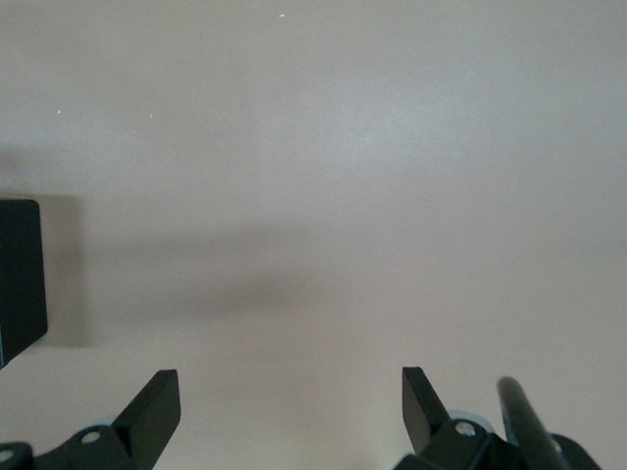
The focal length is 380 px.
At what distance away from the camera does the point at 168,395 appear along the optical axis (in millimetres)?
139

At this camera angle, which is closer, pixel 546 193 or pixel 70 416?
pixel 546 193

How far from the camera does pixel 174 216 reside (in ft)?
1.915

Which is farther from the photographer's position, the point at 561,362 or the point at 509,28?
the point at 561,362

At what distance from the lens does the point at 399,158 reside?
56.9cm

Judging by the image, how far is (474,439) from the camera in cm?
10.0

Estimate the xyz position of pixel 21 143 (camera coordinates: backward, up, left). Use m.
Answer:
(-0.566, 0.140, 0.444)

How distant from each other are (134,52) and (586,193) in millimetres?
708

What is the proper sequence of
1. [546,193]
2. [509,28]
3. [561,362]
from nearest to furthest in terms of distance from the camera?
[509,28] < [546,193] < [561,362]

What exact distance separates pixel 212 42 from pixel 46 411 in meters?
0.660

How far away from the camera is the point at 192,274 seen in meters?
0.598

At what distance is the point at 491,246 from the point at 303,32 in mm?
427

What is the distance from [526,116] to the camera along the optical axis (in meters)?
0.559

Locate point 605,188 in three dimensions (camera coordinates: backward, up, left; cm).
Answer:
(-57.5, 7.4, -44.4)

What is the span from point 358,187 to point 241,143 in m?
0.187

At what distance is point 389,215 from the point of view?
583 millimetres

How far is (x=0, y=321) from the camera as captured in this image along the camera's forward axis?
499 mm
